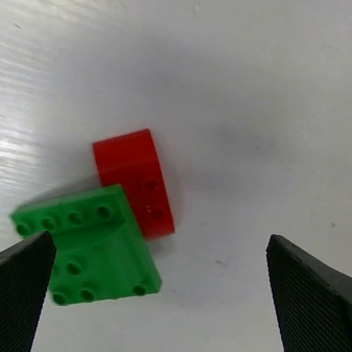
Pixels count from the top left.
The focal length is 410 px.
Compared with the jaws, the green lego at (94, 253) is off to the left.
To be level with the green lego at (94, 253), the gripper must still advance 19 mm.
